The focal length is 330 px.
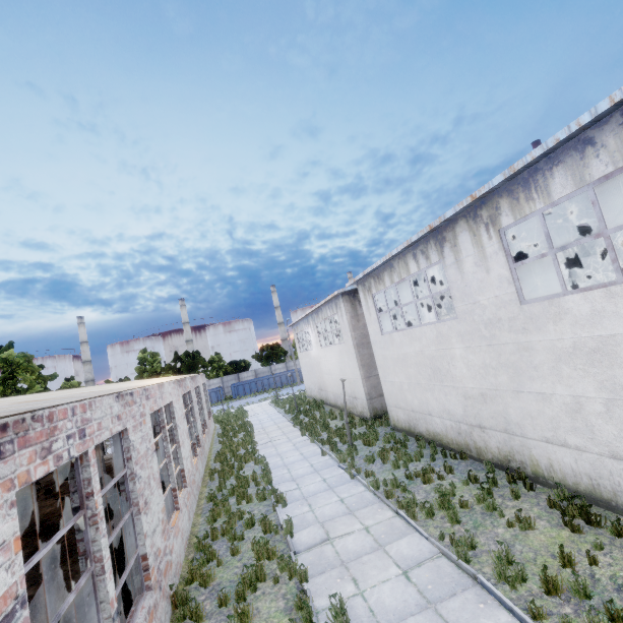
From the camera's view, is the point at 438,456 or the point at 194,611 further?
the point at 438,456

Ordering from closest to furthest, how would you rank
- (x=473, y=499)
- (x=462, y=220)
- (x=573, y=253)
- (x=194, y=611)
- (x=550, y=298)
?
1. (x=194, y=611)
2. (x=550, y=298)
3. (x=473, y=499)
4. (x=462, y=220)
5. (x=573, y=253)

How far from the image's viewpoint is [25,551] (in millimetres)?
11827

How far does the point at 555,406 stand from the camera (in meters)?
8.11

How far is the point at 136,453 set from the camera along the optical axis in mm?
6931

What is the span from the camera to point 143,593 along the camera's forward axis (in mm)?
6201

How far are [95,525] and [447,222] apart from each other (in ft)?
36.7

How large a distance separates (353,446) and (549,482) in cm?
795

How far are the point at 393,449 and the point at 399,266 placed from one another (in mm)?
7581

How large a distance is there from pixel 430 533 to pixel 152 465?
23.0 feet

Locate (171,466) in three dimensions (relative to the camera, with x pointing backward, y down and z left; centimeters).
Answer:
(-1002, 484, 435)

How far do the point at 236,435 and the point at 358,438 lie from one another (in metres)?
10.6

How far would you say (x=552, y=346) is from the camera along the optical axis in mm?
7911

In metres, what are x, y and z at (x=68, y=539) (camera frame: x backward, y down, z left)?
(-12.07, 8.56, 9.11)

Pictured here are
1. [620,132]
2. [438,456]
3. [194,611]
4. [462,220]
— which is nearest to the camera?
[620,132]

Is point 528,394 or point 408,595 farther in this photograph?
point 528,394

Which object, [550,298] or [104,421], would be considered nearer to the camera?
[104,421]

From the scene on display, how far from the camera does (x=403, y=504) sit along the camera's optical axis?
9.14 m

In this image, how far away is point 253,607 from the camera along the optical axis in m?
6.50

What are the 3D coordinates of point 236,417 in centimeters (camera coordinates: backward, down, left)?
(-3121, 1023, 726)

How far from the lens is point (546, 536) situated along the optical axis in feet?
23.0

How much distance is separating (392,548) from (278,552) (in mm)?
2887

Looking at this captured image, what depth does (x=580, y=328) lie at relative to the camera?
7.22m
